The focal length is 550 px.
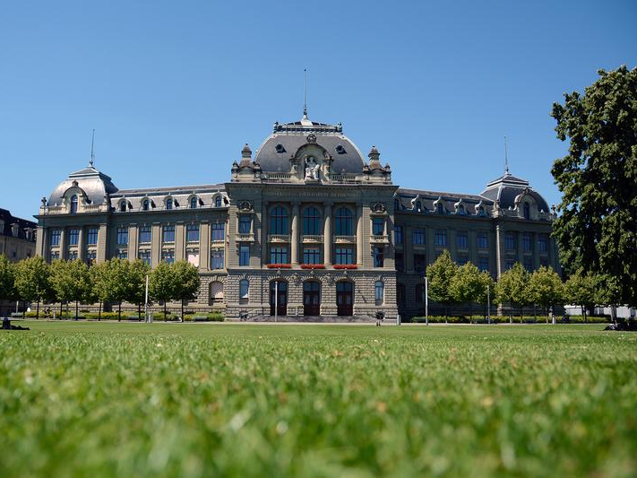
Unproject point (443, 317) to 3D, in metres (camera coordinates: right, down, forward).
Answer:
(17.03, 10.80, 76.36)

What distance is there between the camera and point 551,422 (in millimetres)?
3233

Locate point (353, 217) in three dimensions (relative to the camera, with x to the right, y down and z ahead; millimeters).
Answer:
(4643, -2870, 74089)

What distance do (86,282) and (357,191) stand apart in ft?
127

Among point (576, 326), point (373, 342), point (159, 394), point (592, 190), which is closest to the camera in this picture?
point (159, 394)

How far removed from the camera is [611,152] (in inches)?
1181

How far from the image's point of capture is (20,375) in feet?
17.0

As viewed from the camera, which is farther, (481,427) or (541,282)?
(541,282)

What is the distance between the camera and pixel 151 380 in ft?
16.7

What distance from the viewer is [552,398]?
4.12 meters

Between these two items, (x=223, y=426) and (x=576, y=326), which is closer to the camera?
(x=223, y=426)

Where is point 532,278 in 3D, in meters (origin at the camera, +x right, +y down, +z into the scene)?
(29.93, 5.52, 78.33)

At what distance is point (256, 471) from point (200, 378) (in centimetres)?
325

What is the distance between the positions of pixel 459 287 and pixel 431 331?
4219 centimetres

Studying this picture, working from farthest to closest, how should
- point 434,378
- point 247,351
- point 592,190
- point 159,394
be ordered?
1. point 592,190
2. point 247,351
3. point 434,378
4. point 159,394

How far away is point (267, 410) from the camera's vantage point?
3571 millimetres

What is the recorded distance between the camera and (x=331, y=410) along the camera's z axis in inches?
145

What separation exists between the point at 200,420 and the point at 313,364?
382cm

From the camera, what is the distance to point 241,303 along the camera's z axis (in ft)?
231

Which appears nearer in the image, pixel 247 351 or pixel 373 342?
pixel 247 351

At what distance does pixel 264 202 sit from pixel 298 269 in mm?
9895

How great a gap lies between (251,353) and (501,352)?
14.2 ft

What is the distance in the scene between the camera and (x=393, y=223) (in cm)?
7756
